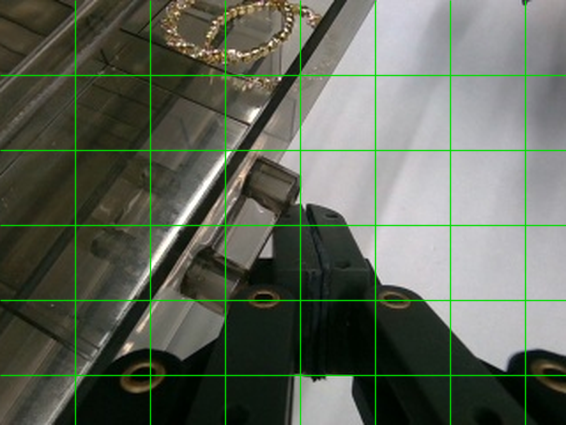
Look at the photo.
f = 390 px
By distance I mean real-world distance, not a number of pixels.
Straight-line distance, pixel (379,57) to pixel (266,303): 20.3 centimeters.
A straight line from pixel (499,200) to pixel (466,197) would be 1.7 centimeters long.
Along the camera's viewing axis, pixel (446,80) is 22.6 centimeters out.
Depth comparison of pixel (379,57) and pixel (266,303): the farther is pixel (379,57).
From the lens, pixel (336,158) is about 20.0 centimeters away.
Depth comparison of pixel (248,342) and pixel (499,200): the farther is pixel (499,200).
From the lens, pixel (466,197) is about 19.3 centimeters away.
